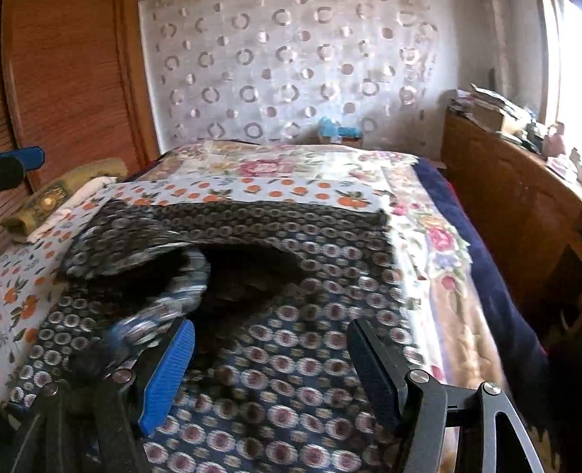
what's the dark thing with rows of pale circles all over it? a patterned cloth, partly bunched up
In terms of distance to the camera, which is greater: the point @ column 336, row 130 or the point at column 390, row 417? the point @ column 336, row 130
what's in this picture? a bedroom with a bed covered in patterned sheets and a dark, rumpled cloth with circles on it, with black gripper parts in the foreground.
